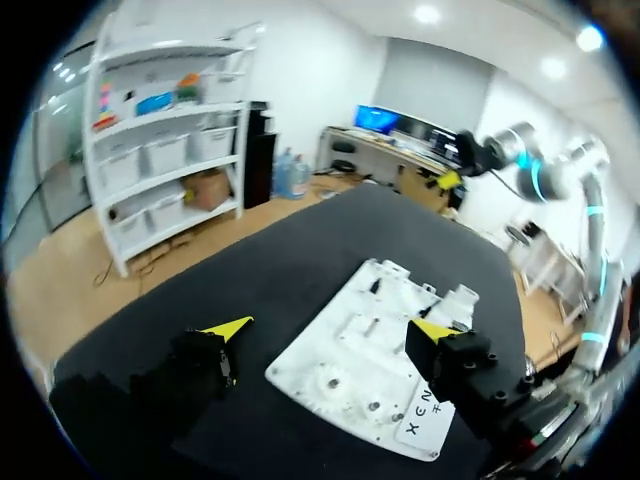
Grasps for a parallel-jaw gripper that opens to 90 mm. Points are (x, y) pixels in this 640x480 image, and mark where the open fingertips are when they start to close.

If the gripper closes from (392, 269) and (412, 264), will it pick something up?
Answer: No

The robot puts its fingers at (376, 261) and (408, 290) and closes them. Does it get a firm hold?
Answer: Yes

